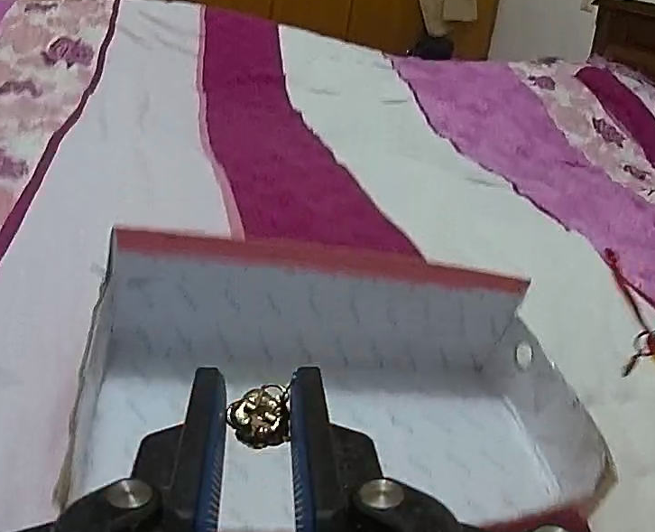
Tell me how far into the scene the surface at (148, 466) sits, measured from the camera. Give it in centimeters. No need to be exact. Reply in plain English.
Somewhere near 8 cm.
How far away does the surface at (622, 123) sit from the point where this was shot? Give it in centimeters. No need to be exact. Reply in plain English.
137 cm.
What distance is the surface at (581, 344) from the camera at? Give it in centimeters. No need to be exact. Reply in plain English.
It's roughly 44 cm from the lens.
